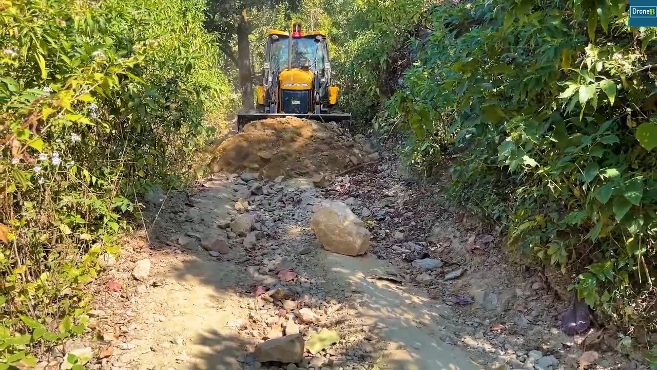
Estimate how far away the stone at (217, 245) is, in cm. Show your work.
Endpoints: (201, 241), (229, 248)
Physical size ≈ 26.1 cm
Size in pixels = √((229 − 201)² + (248 − 241)²) = 29 px
Focal length ≈ 460 px
Depth = focal length × physical size ÷ size in pixels = 460 × 26.1 ÷ 29 = 414.0 cm
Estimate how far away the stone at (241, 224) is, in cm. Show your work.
Endpoints: (230, 224), (253, 224)
Physical size ≈ 23.8 cm
Size in pixels = 253 − 230 = 23 px
Depth = focal length × physical size ÷ size in pixels = 460 × 23.8 ÷ 23 = 476.0 cm
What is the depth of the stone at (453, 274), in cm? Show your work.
Endpoints: (443, 278), (465, 271)
Physical size ≈ 19.9 cm
Size in pixels = √((465 − 443)² + (278 − 271)²) = 23 px
Depth = focal length × physical size ÷ size in pixels = 460 × 19.9 ÷ 23 = 398.0 cm
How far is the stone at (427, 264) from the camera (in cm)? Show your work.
Endpoints: (411, 263), (442, 263)
Physical size ≈ 28.4 cm
Size in pixels = 442 − 411 = 31 px
Depth = focal length × physical size ÷ size in pixels = 460 × 28.4 ÷ 31 = 421.4 cm
